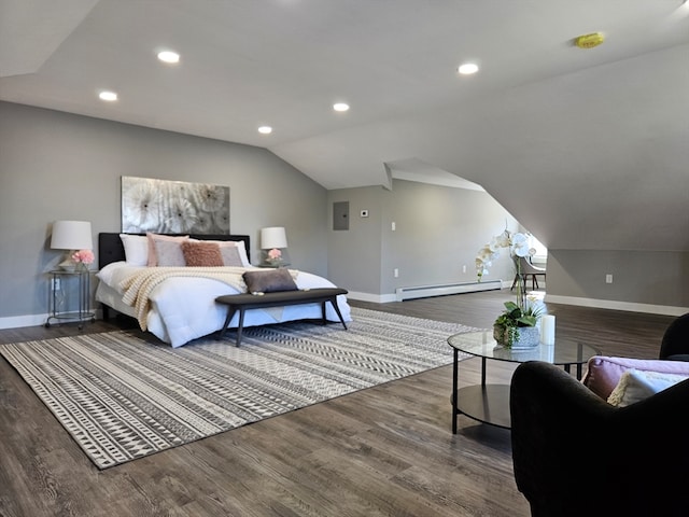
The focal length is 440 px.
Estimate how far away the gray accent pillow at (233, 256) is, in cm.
552.7
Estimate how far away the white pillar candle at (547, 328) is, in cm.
234.2
